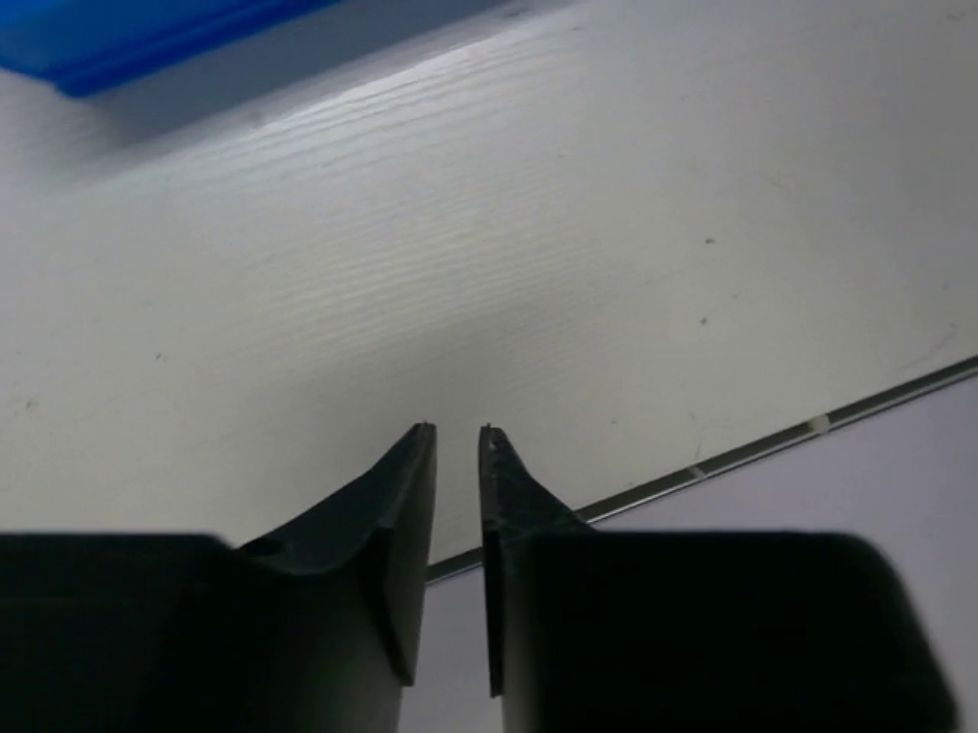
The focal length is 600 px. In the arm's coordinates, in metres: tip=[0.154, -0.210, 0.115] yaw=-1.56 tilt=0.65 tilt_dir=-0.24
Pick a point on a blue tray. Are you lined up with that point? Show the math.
Blue tray: pixel (86, 46)
Where the gripper would land, going straight down: (419, 348)
Offset right in the image ~ -0.098 m
Offset up in the image ~ 0.102 m
Image right, in the arm's axes = (cos(yaw), sin(yaw)) = (cos(-1.56), sin(-1.56)) = (0.011, -1.000)
Image up, in the arm's axes = (-sin(yaw), cos(yaw)) = (1.000, 0.011)
Move = offset right * image right + offset up * image up = -0.098 * (0.011, -1.000) + 0.102 * (1.000, 0.011) = (0.101, 0.099) m
New position = tip + move = (0.154, -0.210) + (0.101, 0.099) = (0.255, -0.111) m
Distance to move = sqrt(0.101**2 + 0.099**2) = 0.141 m
Lined up (within 0.02 m)? 0.141 >= 0.02, so no
